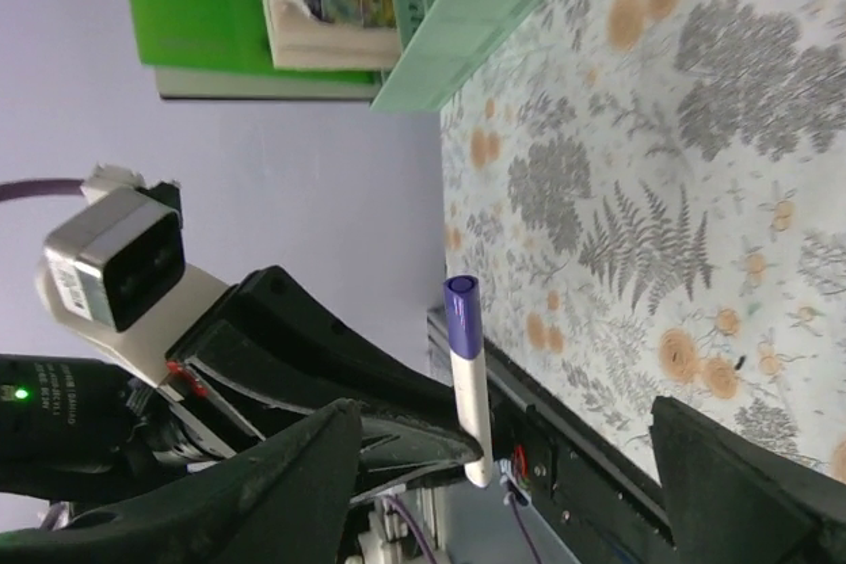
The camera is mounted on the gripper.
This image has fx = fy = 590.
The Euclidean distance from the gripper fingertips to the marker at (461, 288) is 2.4 inches.
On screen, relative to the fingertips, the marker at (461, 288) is higher.
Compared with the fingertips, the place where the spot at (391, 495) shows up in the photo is lower.
